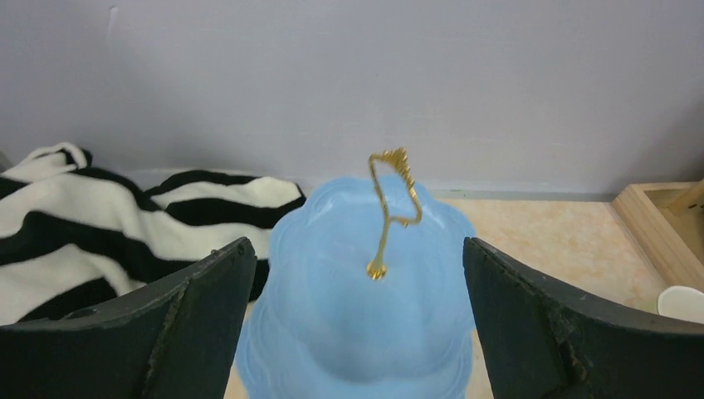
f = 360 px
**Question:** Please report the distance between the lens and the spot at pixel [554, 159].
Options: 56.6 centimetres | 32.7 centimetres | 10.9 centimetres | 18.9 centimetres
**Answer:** 56.6 centimetres

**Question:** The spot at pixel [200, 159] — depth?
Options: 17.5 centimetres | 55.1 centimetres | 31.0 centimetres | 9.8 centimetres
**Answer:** 55.1 centimetres

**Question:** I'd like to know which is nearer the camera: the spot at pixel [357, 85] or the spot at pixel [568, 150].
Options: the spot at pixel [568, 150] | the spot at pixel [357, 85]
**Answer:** the spot at pixel [357, 85]

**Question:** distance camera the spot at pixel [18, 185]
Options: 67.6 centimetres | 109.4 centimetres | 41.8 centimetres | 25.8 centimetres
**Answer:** 41.8 centimetres

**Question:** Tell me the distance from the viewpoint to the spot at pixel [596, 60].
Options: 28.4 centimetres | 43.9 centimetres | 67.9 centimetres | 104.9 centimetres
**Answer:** 43.9 centimetres

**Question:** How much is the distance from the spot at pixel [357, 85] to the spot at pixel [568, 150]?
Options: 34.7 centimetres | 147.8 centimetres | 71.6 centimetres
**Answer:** 34.7 centimetres

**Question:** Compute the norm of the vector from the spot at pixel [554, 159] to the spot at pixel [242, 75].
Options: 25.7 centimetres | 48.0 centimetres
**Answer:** 48.0 centimetres

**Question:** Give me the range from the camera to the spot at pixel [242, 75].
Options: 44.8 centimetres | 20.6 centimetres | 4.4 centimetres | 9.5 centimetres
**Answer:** 44.8 centimetres

